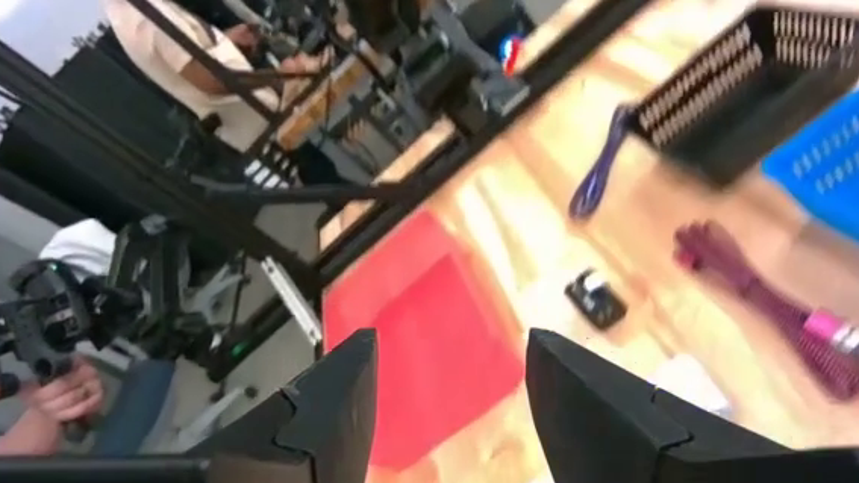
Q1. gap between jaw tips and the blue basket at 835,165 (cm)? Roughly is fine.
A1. approximately 37 centimeters

